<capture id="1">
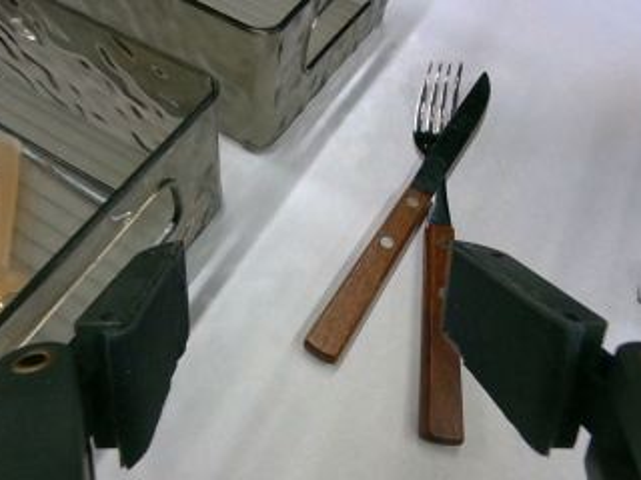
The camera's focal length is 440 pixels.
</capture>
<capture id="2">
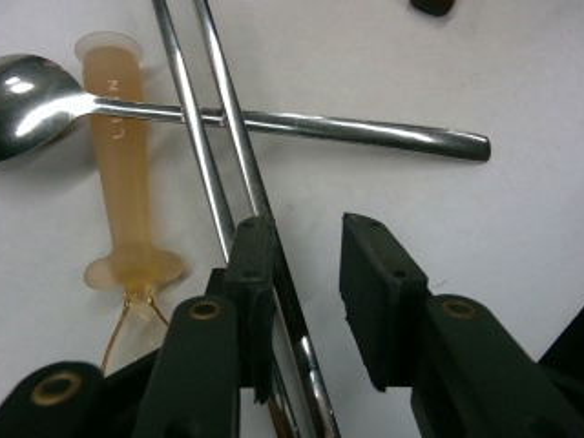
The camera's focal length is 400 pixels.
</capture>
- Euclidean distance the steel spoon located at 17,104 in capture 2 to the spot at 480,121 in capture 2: 6.1 inches
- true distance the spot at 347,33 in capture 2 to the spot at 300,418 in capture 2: 5.2 inches
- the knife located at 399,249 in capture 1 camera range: 8.2 inches
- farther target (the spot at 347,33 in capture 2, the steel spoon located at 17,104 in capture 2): The spot at 347,33 in capture 2
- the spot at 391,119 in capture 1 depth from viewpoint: 10.2 inches
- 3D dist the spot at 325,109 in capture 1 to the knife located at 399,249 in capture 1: 3.9 inches
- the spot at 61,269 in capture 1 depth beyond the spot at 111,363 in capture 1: 2.1 inches
